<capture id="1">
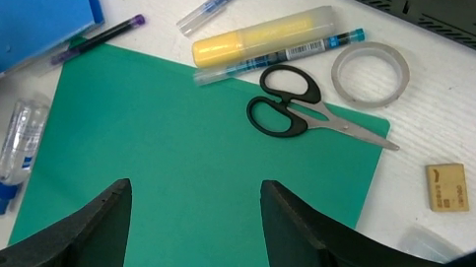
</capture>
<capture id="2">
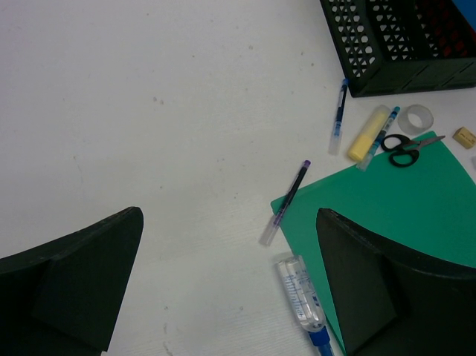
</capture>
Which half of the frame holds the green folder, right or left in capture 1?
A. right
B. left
B

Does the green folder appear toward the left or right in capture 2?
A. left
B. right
B

